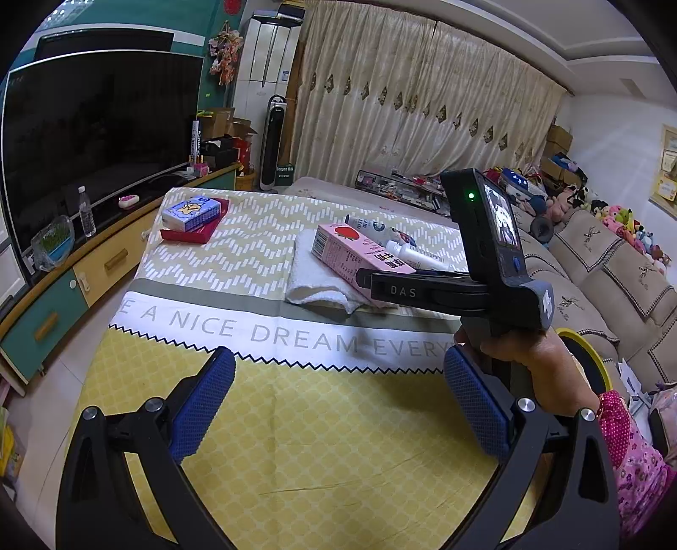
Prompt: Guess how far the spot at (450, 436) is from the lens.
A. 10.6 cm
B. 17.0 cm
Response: B.

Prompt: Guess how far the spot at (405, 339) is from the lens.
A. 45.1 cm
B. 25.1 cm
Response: B.

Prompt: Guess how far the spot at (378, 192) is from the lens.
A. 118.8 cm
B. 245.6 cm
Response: B.

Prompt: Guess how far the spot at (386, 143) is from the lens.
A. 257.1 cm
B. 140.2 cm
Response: A.

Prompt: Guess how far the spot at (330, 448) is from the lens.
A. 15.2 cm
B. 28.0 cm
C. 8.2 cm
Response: A.

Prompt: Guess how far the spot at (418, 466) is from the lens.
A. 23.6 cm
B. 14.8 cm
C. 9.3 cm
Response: B.

